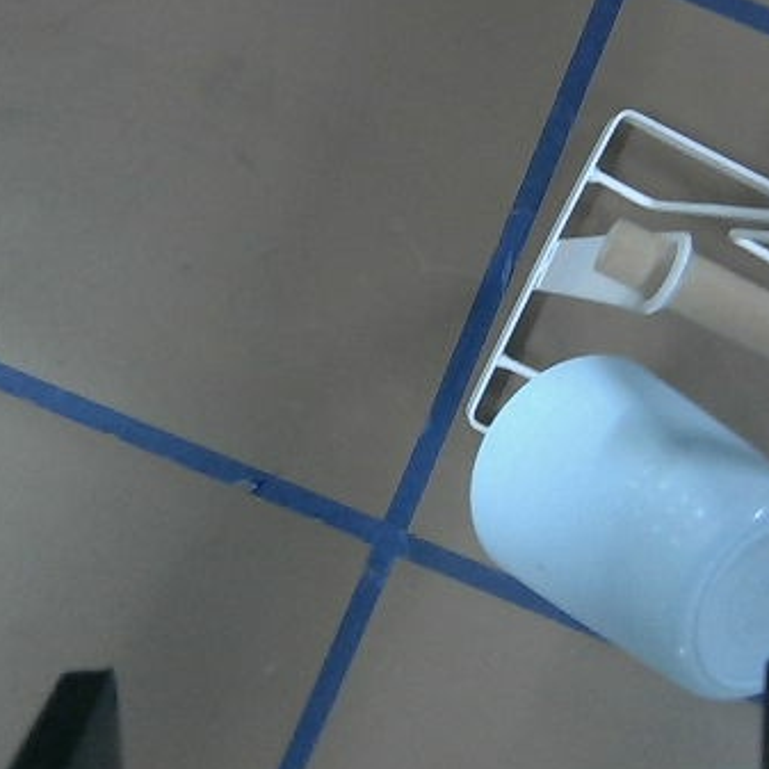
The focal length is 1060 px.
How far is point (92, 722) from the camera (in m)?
0.132
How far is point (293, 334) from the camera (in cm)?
41.2
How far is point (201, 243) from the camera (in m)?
0.411
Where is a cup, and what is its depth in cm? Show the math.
Pixel: (633, 510)
Endpoints: (589, 627), (729, 429)
Apparent size = sqrt((729 - 589)**2 + (627 - 429)**2) = 242 px
True size ~ 6.5 cm
Depth = focal length * true size / apparent size = 1060 * 6.5 / 242 = 28.5 cm
